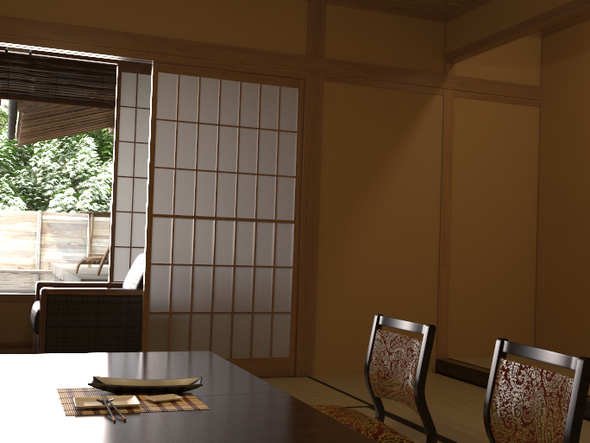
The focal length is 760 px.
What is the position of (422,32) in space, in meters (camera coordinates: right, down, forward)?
(0.89, -1.32, 5.34)

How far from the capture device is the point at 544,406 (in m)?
2.32

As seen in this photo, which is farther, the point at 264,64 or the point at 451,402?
the point at 264,64

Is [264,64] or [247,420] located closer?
[247,420]

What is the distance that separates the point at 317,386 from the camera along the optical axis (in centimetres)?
461

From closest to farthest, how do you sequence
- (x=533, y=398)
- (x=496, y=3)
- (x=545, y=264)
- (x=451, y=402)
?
(x=533, y=398) → (x=451, y=402) → (x=496, y=3) → (x=545, y=264)

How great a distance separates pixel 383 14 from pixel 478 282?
6.55ft

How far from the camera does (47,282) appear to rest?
5469 millimetres

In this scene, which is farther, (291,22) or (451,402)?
(291,22)

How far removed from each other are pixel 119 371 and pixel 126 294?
2172mm

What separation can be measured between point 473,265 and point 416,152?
92 cm

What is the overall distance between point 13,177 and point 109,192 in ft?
8.20

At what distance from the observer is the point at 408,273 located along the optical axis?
207 inches

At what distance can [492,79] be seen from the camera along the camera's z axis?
554cm

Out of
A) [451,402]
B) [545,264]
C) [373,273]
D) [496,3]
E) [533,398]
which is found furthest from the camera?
[545,264]

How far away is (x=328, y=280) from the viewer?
16.6 feet

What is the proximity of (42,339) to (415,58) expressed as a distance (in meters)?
3.09

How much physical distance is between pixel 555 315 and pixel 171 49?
3206mm

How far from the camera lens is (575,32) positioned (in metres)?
5.35

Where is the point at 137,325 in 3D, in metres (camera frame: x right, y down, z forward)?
(-1.02, 0.67, 4.95)

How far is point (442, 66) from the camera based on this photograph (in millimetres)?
5388

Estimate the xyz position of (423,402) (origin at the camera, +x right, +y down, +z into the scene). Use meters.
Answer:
(0.50, 0.71, 2.98)

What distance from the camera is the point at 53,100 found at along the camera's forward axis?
613 cm
